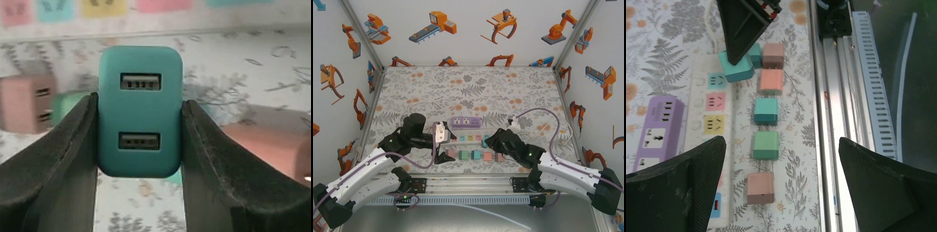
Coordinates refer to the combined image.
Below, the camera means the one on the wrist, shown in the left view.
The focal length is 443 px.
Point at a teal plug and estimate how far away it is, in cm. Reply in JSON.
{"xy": [140, 80], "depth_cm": 13.4}
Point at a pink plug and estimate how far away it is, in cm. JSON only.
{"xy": [26, 103], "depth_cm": 30.8}
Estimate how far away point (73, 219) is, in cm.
8.2
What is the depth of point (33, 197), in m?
0.067
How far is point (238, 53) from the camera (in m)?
0.229
